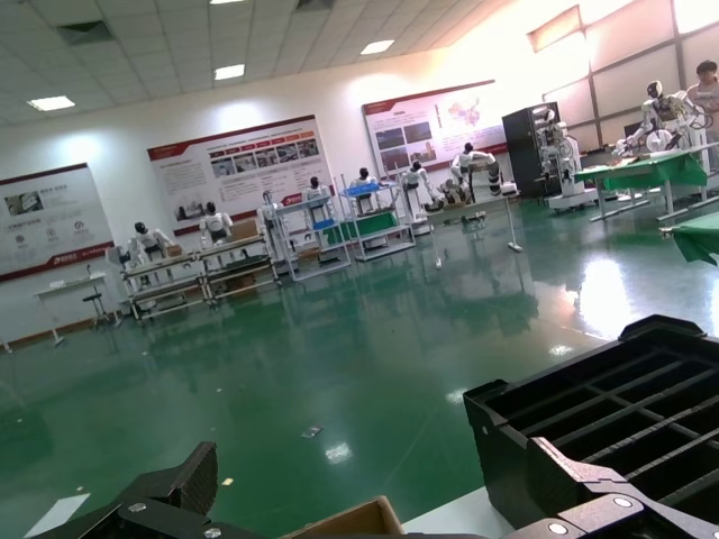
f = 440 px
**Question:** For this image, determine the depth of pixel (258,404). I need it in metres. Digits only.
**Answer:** 2.84

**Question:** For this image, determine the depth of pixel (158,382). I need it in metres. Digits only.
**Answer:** 3.73

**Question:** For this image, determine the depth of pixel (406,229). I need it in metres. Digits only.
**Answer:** 7.10

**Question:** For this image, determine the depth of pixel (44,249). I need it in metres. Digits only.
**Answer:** 6.43

